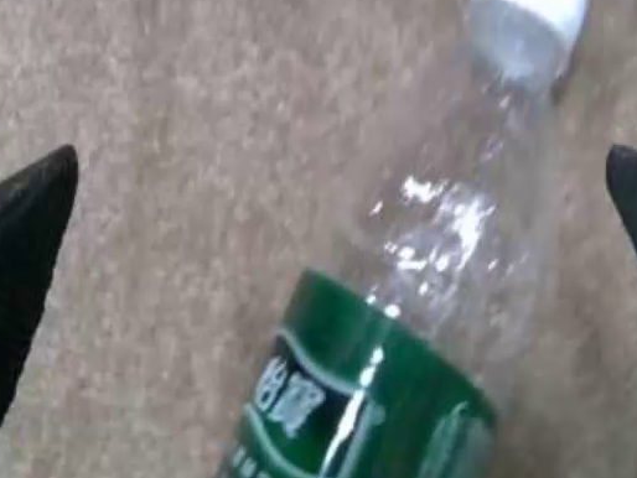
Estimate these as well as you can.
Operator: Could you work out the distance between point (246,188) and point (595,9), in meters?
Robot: About 0.128 meters apart.
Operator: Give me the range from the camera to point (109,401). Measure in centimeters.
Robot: Looks like 21.0 centimeters.
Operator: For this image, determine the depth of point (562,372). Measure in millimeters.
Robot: Close to 194 millimeters.
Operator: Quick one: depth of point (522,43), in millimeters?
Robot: Point (522,43) sits about 185 millimeters away.
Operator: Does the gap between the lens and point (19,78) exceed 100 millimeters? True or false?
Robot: True.
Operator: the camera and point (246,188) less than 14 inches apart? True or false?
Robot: True.
